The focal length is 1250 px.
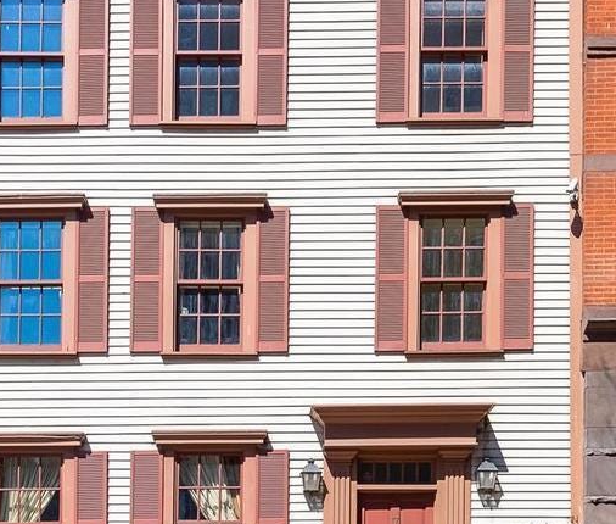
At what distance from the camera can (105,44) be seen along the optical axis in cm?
1662

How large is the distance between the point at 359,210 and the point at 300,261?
1041 millimetres

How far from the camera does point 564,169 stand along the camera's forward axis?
16702 millimetres

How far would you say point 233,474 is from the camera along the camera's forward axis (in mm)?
16326

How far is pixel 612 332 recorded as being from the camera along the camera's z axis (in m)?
16.1

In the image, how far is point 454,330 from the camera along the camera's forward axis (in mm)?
16609

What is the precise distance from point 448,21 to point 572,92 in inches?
74.8

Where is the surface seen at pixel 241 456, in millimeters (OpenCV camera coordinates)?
(-864, 2529, 16244)

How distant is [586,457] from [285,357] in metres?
4.00

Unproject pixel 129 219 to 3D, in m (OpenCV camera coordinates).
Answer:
(-2.36, -0.56, 16.47)

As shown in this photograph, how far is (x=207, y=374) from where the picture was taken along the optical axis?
1629 centimetres

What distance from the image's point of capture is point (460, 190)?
16.6 meters

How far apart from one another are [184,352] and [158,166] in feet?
8.19

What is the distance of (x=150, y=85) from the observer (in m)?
16.6

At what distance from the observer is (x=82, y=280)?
641 inches

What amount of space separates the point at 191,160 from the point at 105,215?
4.45ft

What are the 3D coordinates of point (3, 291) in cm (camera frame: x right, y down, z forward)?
(-404, 39, 1641)

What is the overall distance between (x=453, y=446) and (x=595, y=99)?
190 inches
